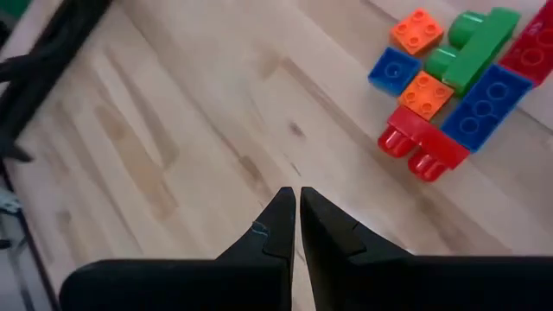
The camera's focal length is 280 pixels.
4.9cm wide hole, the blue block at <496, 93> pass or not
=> yes
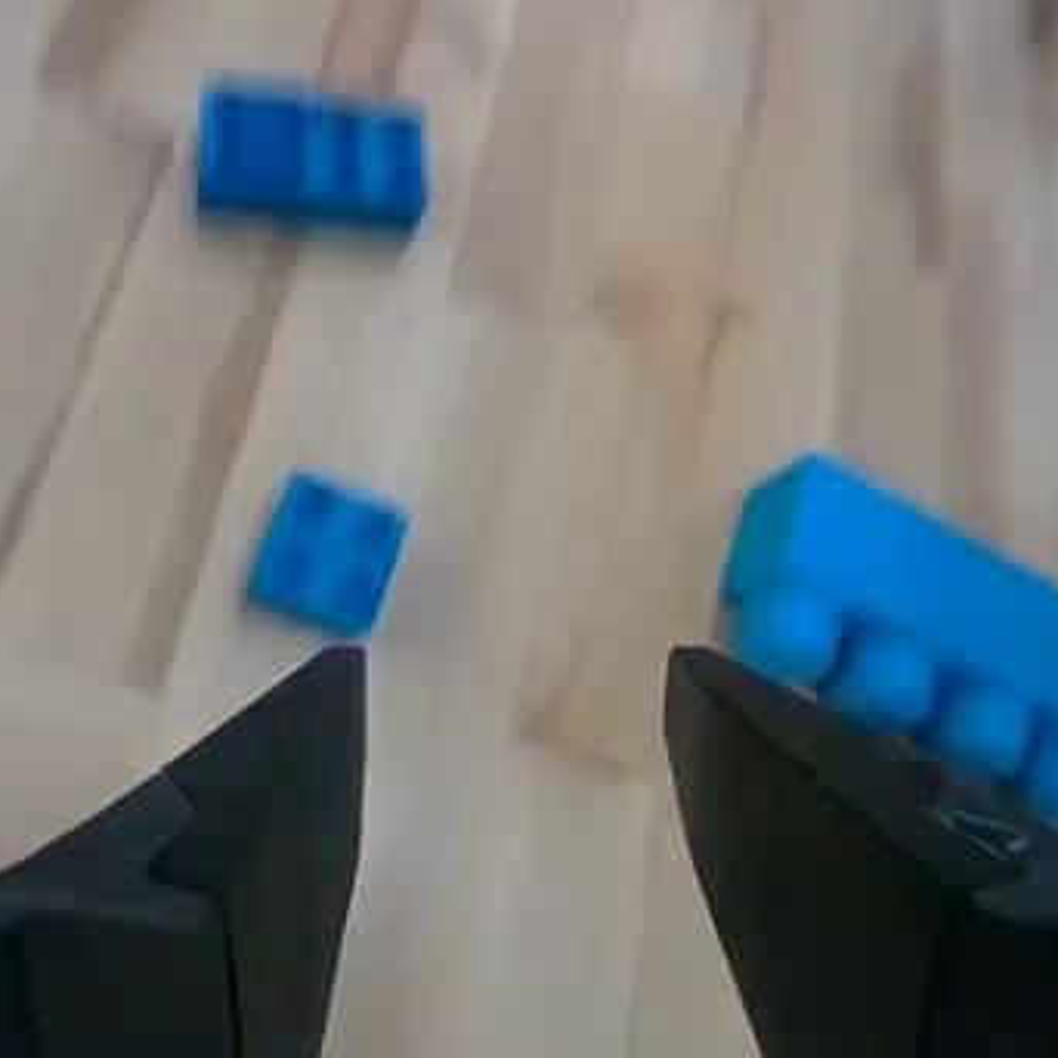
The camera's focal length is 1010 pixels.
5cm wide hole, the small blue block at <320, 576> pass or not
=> yes
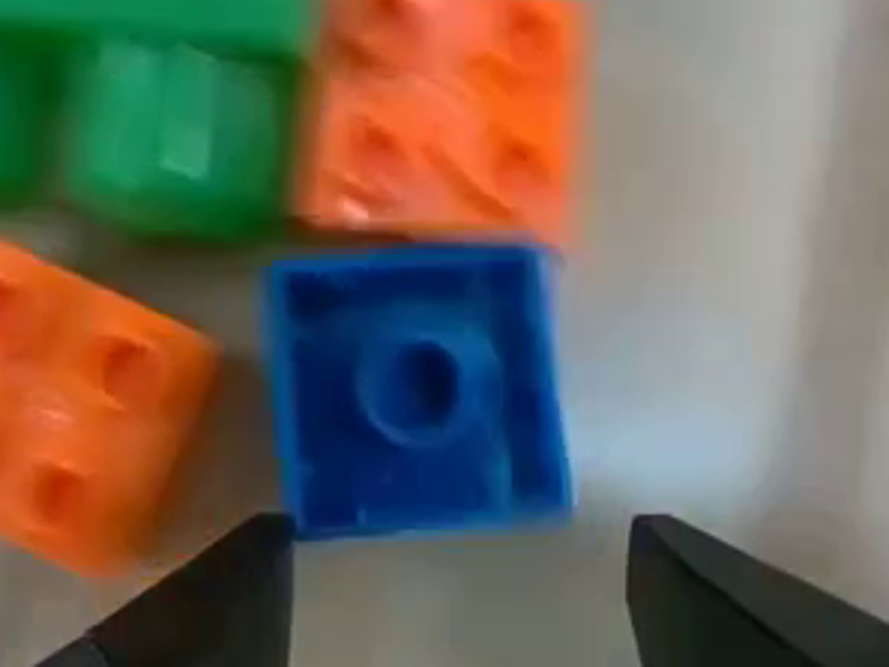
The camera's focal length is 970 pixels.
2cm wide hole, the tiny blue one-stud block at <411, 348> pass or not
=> no
